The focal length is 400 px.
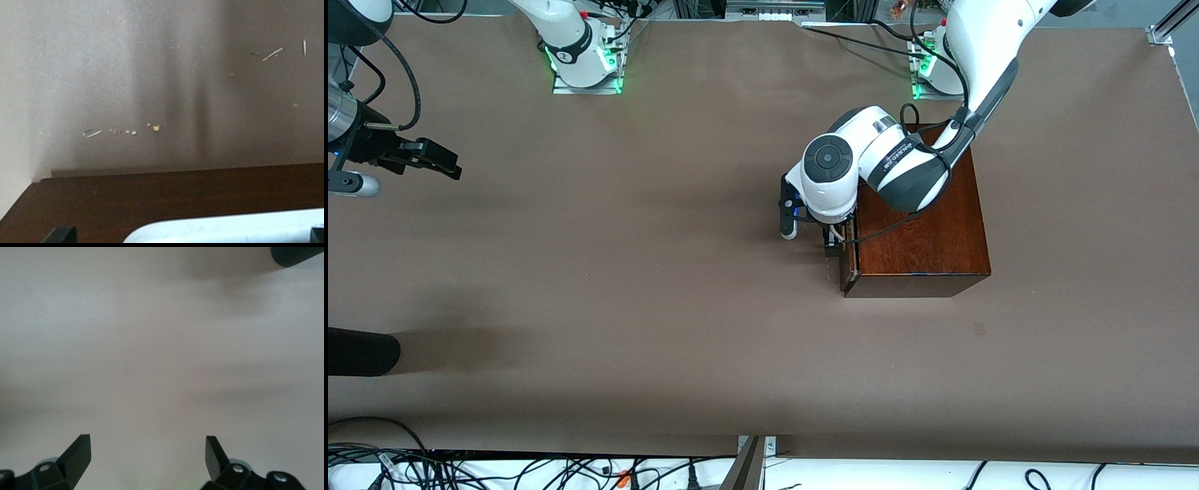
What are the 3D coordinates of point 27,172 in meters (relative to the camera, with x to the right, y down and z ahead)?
(-0.096, 0.037, 0.307)

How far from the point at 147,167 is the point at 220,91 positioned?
0.08m

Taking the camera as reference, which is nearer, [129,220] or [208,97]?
[129,220]

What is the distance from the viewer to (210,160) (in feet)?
0.98

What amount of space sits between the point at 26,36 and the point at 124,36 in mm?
65

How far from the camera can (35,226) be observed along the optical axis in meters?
0.24

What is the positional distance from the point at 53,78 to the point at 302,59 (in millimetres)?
174

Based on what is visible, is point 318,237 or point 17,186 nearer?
point 318,237

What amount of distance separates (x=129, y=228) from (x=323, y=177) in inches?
5.43

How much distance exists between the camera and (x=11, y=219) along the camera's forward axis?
0.815 ft

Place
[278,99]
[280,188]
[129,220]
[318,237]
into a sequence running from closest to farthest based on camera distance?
1. [318,237]
2. [129,220]
3. [280,188]
4. [278,99]

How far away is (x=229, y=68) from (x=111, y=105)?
0.09m

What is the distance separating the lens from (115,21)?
268 millimetres

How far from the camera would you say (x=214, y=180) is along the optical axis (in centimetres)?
28.0

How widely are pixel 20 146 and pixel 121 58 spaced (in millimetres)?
98

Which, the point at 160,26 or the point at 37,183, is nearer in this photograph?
the point at 160,26

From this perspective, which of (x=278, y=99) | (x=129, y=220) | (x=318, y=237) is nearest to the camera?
(x=318, y=237)

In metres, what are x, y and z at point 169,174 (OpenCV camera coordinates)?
(0.006, 0.038, 0.296)

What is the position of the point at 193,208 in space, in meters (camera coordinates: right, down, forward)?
(0.020, 0.052, 0.243)

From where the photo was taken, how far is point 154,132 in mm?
292

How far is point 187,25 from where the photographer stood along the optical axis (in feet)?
0.87

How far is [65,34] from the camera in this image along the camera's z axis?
0.27 m

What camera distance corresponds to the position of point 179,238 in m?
0.15
